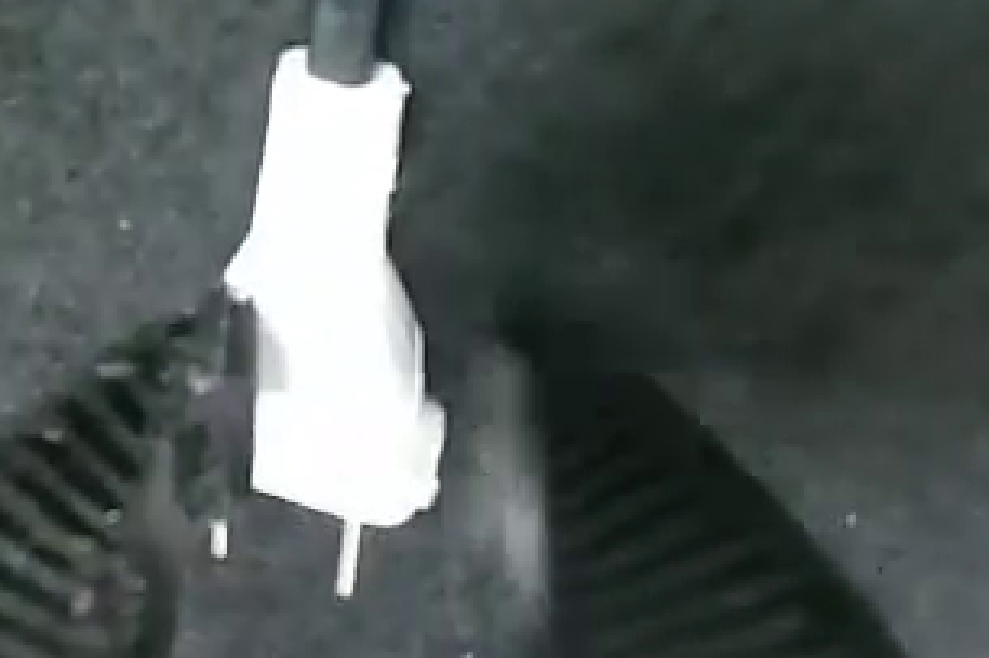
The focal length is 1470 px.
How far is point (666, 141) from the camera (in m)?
0.114
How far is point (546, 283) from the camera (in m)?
0.124
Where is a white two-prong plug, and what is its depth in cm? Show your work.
Location: (348, 432)
Edges: (256, 329), (411, 312)
Span in pixels = sqrt((411 - 256)^2 + (329 - 312)^2) = 156 px
Real span ≈ 1.3 cm
Depth = focal length * real span / span in pixels = 1470 * 1.3 / 156 = 12.2 cm
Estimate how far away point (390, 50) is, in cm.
11.0
